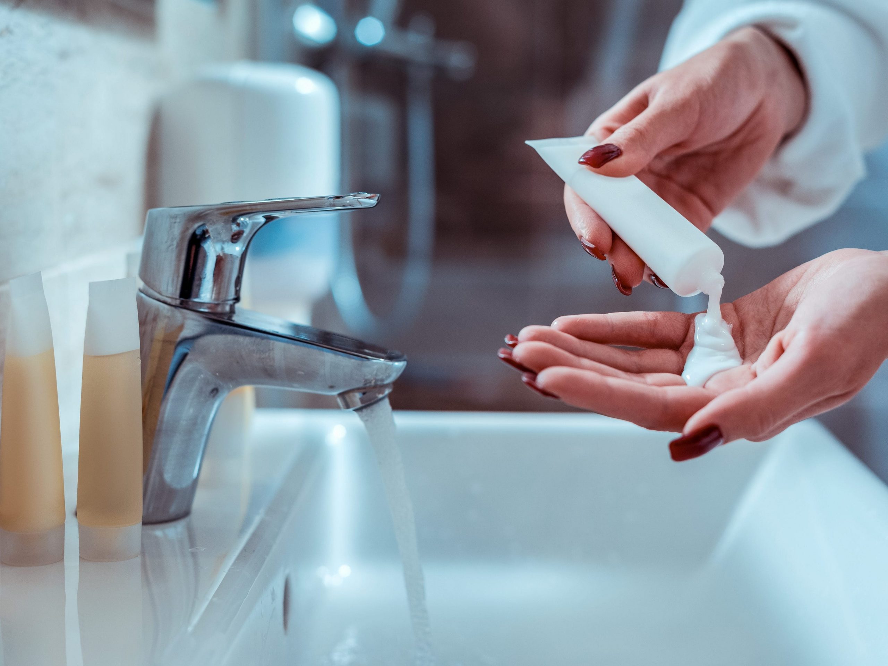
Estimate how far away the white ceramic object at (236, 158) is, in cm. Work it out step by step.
Endpoints: (251, 61), (251, 309)
Actual size ≈ 18.2 cm
Apparent size = 309 − 61 = 248 px
Focal length ≈ 740 px
Distance = focal length × actual size ÷ apparent size = 740 × 18.2 ÷ 248 = 54.3 cm
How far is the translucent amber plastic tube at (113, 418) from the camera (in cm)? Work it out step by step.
Endpoints: (109, 281), (109, 560)
Actual size ≈ 12.5 cm
Apparent size = 560 − 281 = 279 px
Distance = focal length × actual size ÷ apparent size = 740 × 12.5 ÷ 279 = 33.2 cm
